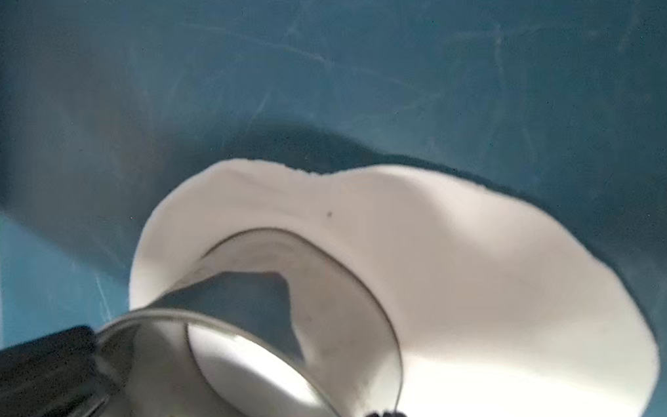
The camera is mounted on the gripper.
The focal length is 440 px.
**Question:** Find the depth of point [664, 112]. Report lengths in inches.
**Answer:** Maybe 2.9 inches.

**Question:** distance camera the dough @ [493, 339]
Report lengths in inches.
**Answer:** Maybe 3.9 inches.

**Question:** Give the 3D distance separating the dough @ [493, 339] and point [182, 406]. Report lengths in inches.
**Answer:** Around 3.3 inches, point to point.

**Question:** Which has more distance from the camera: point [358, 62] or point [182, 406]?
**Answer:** The farther one is point [182, 406].

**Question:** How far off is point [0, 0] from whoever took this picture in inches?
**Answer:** It's about 4.8 inches away.

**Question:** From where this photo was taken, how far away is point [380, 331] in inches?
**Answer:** Roughly 4.3 inches.

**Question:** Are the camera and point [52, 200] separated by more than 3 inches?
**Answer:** yes

